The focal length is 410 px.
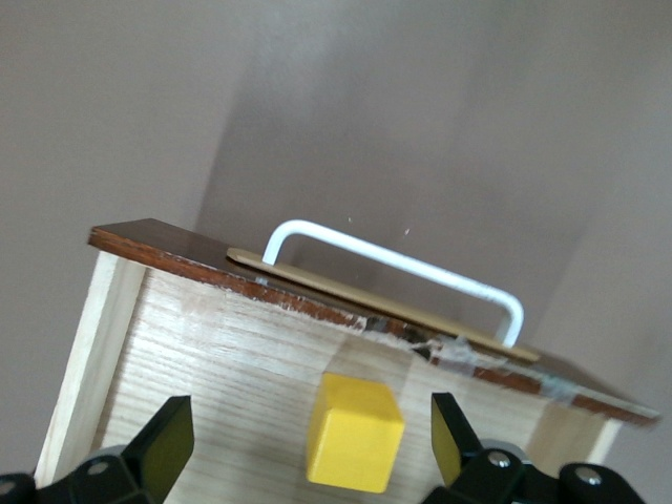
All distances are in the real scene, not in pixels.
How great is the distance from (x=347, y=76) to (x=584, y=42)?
0.21 metres

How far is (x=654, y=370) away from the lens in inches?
17.00

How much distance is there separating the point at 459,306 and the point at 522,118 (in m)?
0.18

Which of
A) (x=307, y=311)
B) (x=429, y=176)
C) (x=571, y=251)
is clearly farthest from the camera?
(x=571, y=251)

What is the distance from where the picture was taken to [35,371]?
37.4 centimetres

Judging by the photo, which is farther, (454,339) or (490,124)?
(490,124)

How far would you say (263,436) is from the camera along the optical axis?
0.936 feet

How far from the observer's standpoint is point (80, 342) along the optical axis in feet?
0.70

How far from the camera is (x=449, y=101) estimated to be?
13.87 inches

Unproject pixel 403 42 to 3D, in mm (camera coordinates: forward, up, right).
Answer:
(338, 177, 55)

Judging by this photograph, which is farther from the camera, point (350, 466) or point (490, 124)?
point (490, 124)

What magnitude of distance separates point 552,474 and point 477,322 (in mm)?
149

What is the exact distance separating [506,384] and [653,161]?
304mm

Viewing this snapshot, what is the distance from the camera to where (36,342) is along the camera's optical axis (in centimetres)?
36.9

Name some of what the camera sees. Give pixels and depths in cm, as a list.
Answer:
- block (354, 431): 23.7 cm
- handle (399, 264): 23.7 cm

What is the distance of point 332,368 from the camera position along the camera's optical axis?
0.921 feet

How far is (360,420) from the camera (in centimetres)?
23.7

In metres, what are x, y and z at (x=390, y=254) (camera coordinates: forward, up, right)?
(0.237, -0.001, 0.030)
